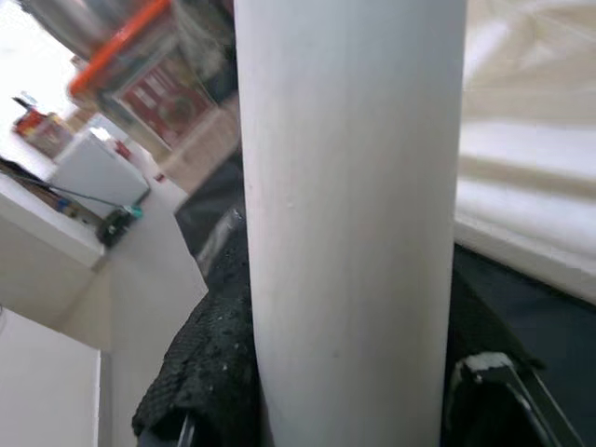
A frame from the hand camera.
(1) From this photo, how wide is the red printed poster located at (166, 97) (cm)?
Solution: About 17.2 cm.
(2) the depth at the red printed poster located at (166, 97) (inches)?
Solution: Estimated at 36.3 in.
